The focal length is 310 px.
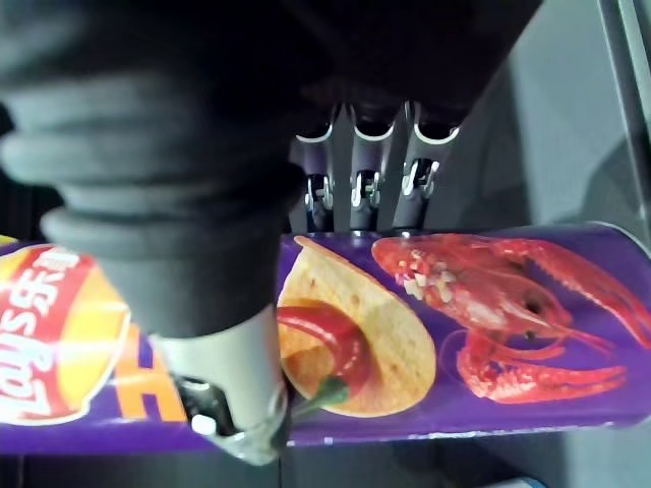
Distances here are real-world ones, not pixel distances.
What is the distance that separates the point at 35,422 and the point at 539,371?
5.78 inches

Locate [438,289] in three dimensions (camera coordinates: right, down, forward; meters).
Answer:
(0.038, 0.011, 0.097)

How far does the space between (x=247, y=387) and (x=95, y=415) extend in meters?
0.053

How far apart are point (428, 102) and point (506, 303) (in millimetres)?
65

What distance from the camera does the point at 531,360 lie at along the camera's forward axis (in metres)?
0.092

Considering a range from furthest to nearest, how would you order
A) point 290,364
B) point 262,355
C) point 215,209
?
point 290,364 → point 262,355 → point 215,209

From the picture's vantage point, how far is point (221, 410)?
0.069 metres

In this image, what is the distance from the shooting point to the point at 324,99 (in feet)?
0.181

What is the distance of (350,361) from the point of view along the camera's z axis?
0.092 metres

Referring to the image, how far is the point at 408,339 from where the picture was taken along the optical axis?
0.310 feet

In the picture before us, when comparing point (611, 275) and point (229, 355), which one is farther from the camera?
point (611, 275)

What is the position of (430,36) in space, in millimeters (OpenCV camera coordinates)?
(20, -38, 53)

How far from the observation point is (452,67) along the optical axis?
6.0 centimetres

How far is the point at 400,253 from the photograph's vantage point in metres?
0.103

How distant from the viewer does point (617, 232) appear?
4.12 inches

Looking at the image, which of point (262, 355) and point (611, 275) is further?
point (611, 275)

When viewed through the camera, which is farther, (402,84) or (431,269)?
(431,269)

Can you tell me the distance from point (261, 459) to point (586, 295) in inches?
4.24

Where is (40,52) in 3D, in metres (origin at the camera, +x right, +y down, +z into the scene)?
(-0.034, -0.025, 0.036)

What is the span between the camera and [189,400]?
0.068 meters

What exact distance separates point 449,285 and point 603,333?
4.8 cm

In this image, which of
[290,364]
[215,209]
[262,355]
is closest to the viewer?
[215,209]

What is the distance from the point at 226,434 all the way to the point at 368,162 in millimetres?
103
